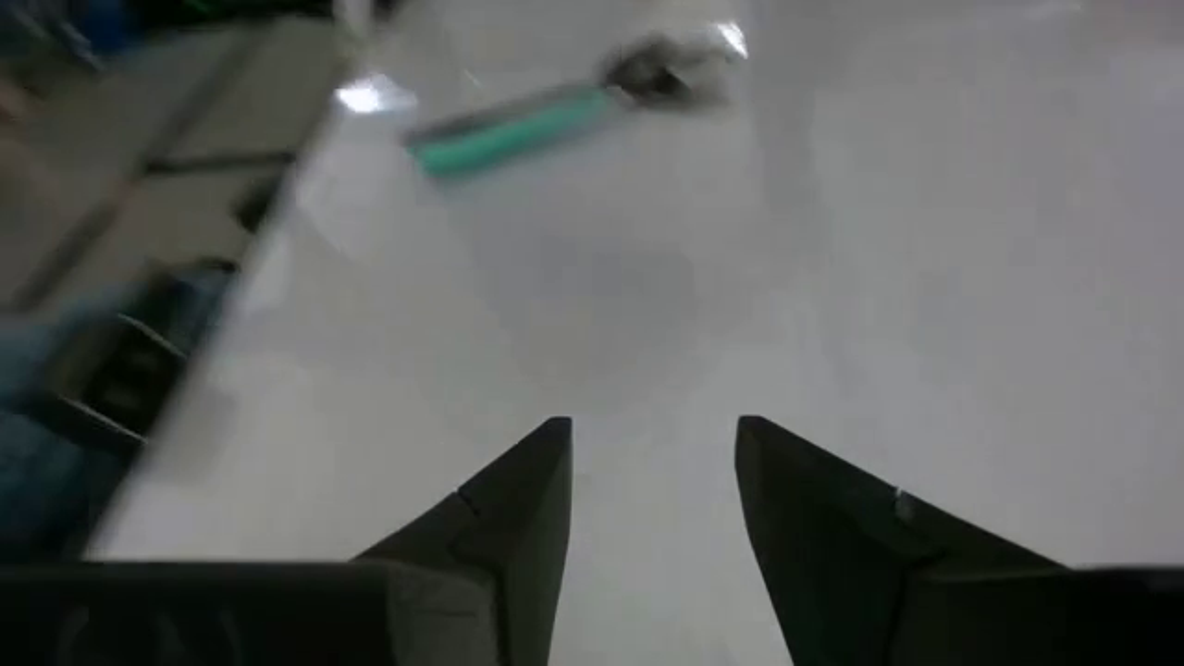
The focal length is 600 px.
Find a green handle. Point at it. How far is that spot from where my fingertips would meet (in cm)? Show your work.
Where the fingertips would meet: at (652, 440), depth ≈ 10.9 cm
Green handle: at (450, 156), depth ≈ 33.4 cm
Ahead = object depth - fingertip depth = 33.4 - 10.9 = 22.5 cm
Right of the fingertips ≈ -9.1 cm
Down from the fingertips ≈ -12.0 cm
Straight-line distance = √(ahead² + right² + down²) = √(22.5² + (-9.1)² + (-12.0)²) = 27.1 cm
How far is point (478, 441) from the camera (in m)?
0.230
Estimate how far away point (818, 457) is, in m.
0.086
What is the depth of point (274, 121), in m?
2.003
